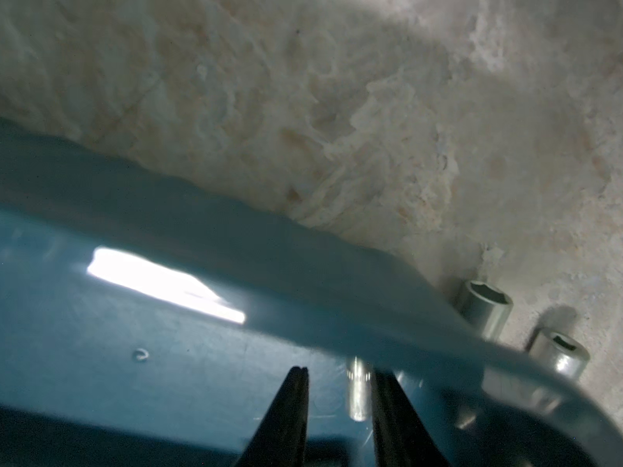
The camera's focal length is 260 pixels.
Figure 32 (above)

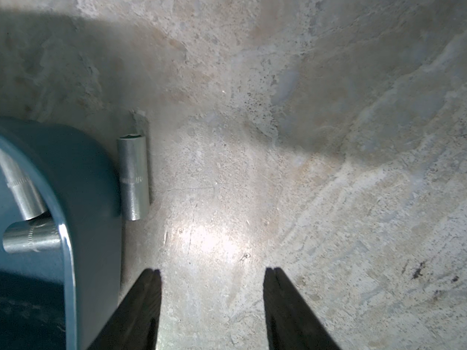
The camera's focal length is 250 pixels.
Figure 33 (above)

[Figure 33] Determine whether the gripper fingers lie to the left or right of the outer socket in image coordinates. right
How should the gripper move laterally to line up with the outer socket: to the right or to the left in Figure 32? right
